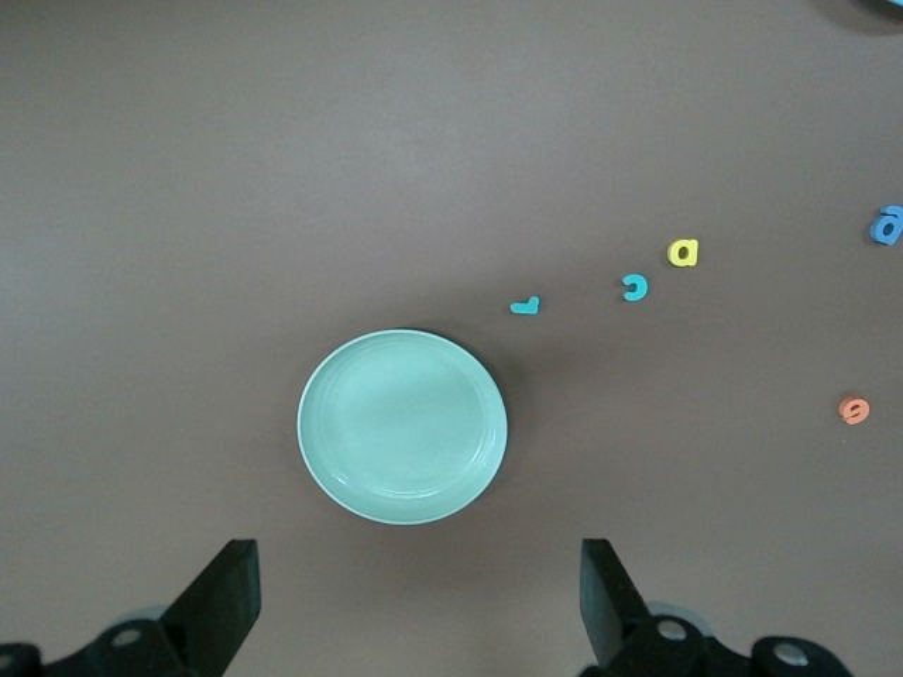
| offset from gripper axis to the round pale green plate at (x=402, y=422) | Left by 4.3 cm / down by 4.7 cm. |
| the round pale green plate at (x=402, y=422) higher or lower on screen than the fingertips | Higher. |
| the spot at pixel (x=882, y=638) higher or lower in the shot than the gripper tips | Lower. |
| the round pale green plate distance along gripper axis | 37.1 cm. |
